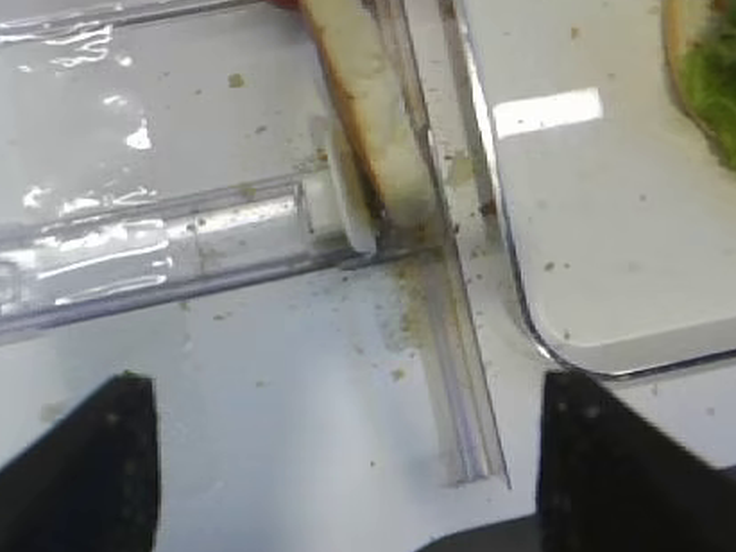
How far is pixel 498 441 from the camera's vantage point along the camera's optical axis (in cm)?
31.3

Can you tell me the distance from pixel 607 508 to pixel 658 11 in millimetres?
274

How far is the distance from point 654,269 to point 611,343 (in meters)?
0.031

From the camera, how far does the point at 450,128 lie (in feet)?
1.048

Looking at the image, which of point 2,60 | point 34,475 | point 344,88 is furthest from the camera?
point 2,60

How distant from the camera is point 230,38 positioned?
31.5 cm

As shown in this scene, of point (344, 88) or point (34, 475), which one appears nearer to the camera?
point (34, 475)

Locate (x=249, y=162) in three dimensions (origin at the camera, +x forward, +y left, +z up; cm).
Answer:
(31.2, 4.3, 4.1)

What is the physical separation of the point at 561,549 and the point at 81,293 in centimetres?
23.0

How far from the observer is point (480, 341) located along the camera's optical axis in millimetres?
316

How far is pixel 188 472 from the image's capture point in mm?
304

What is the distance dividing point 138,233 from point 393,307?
0.094 m

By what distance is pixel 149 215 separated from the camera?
308 mm

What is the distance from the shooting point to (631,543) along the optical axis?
0.297ft

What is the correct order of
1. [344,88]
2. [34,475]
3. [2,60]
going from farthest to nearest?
[2,60], [344,88], [34,475]

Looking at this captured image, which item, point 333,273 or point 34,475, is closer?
point 34,475

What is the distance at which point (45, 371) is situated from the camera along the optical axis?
302 millimetres

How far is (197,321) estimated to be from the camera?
0.307m

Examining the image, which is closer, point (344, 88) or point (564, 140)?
point (344, 88)

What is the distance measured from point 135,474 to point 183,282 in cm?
20.3

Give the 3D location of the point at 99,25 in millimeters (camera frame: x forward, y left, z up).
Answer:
(311, 97, 90)

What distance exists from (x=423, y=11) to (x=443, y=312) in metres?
0.111

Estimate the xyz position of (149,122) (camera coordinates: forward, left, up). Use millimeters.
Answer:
(310, 78, 55)
